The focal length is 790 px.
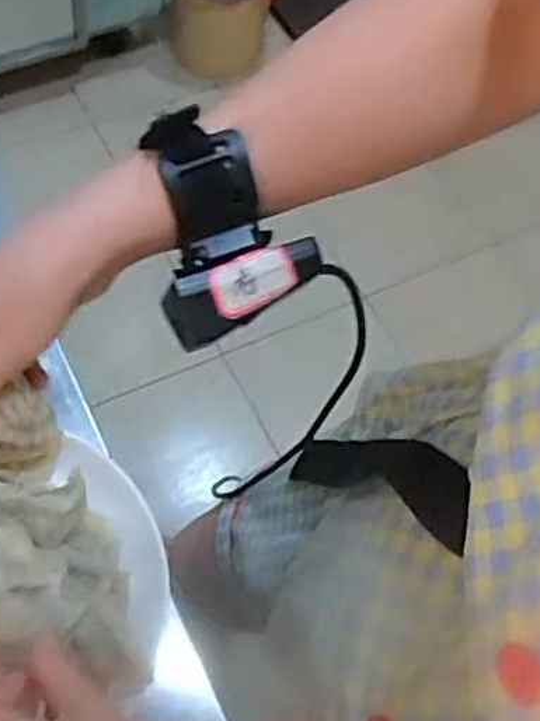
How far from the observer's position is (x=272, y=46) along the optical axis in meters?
1.762

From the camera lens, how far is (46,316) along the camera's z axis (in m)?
0.319

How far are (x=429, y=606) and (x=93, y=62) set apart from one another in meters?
1.582

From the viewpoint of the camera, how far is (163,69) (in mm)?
1746

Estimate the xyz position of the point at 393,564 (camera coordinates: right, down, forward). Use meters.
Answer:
(0.048, 0.083, 0.342)

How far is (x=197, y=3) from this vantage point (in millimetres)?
1582

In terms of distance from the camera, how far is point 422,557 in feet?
1.094

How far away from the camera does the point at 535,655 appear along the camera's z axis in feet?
0.756

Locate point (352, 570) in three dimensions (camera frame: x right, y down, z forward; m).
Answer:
(0.033, 0.091, 0.359)

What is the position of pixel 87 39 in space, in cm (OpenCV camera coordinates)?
(-38.3, -67.0, 156.2)

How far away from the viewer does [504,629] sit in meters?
0.241

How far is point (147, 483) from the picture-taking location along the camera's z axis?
50.03 inches

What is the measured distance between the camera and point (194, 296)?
331 millimetres
